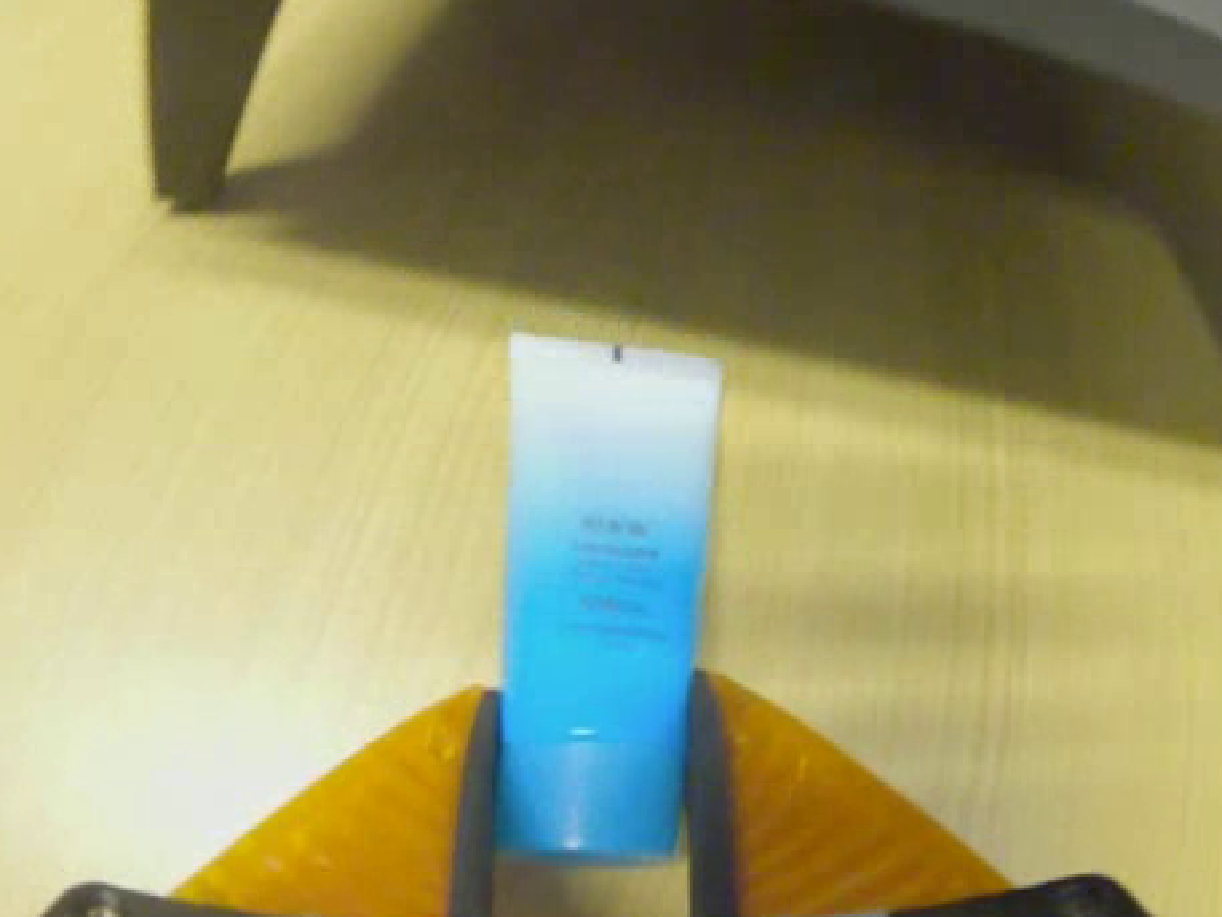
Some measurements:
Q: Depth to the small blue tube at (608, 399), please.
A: 14.6 cm
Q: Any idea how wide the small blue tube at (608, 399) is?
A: 3.2 cm
